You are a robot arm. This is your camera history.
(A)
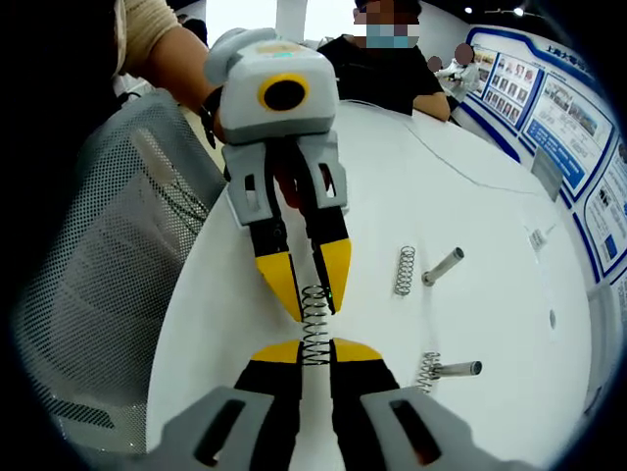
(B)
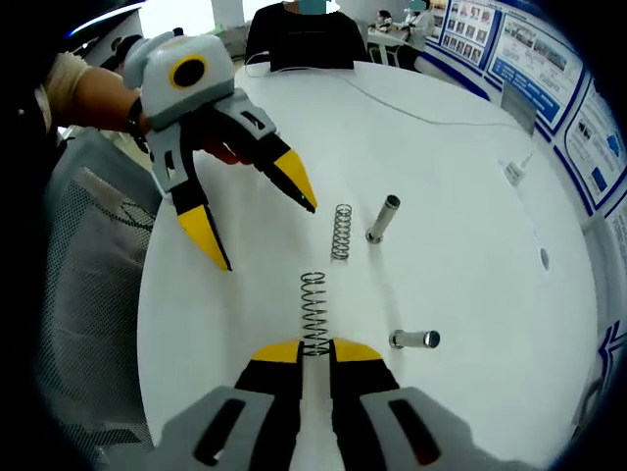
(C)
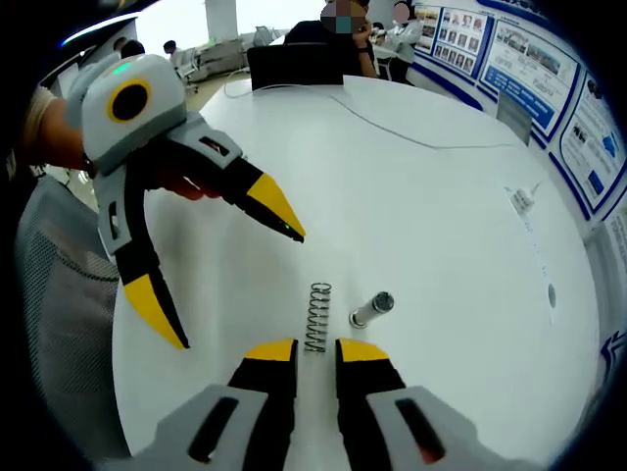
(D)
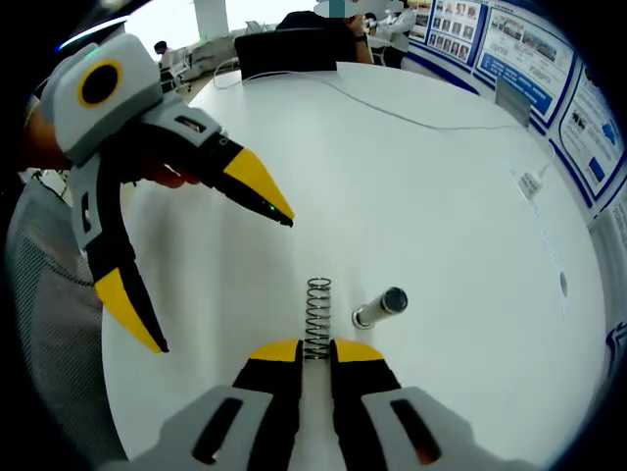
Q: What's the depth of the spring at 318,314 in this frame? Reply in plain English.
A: The camera is 127 mm from the spring at 318,314.
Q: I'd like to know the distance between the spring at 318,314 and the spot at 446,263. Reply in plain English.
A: Around 110 mm, point to point.
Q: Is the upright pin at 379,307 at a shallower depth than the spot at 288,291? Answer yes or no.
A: yes
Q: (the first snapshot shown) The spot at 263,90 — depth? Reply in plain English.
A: Roughly 83 mm.
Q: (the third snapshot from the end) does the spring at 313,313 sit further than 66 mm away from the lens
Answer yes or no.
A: yes
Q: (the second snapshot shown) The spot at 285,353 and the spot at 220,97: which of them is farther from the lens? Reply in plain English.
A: That would be the spot at 220,97.
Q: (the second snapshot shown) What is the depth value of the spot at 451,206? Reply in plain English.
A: I'd estimate 216 mm.
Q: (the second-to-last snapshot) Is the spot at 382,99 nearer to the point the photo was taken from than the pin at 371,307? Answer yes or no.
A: no
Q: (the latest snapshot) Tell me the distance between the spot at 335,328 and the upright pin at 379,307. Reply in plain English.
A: Close to 52 mm.
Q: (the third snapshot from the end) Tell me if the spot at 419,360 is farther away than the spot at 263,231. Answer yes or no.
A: no
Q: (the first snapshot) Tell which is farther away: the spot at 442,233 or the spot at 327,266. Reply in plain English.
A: the spot at 442,233
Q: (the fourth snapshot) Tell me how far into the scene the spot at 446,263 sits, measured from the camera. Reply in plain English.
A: Close to 145 mm.
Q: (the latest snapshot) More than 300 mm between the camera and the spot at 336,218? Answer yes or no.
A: no
